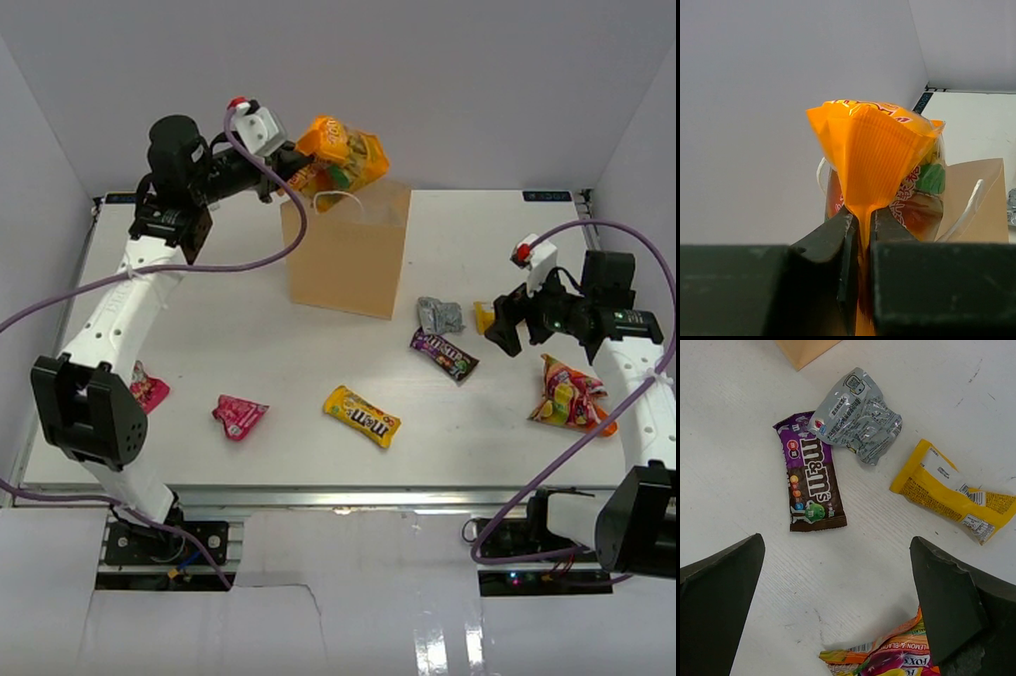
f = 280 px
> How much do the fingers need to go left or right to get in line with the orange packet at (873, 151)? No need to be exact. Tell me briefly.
Around 3 mm to the right.
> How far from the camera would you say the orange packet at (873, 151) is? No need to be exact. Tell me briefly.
Close to 119 mm.
